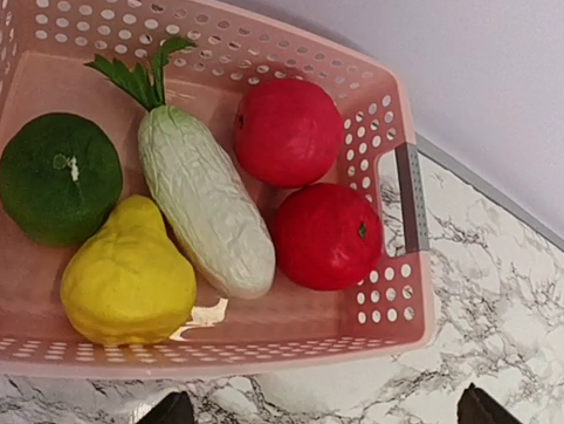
**Question:** Of the two, the spot at 558,195 and the spot at 432,246, which is closest to the camera?
**Answer:** The spot at 432,246

**Question:** Of the two, the spot at 84,135 and the spot at 495,381, which is closest to the camera?
**Answer:** The spot at 84,135

**Question:** Of the two, the spot at 420,31 and the spot at 324,109, which is closest to the camera?
**Answer:** The spot at 324,109

**Question:** From this vantage point, how far off is the spot at 331,305?
**Answer:** 30.1 cm

**Question:** how far is the spot at 324,109 from the spot at 432,246 in real life
**Answer:** 20.6 cm

